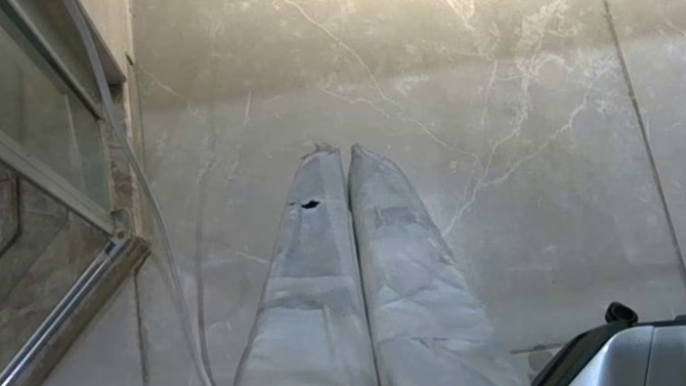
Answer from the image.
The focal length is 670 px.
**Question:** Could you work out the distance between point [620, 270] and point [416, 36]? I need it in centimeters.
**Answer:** Roughly 33.3 centimetres.

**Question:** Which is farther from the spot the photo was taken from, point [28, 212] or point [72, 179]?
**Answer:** Probably point [28, 212].

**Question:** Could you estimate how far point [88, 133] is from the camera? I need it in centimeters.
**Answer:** It's roughly 64.1 centimetres from the lens.

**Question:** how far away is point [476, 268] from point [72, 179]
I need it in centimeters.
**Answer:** Somewhere around 40.7 centimetres.

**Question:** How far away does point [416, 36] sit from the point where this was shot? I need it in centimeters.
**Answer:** Roughly 76.0 centimetres from the viewpoint.

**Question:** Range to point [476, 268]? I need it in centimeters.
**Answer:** Approximately 69.8 centimetres.

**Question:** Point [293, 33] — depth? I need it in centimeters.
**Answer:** 75.0 centimetres, roughly.

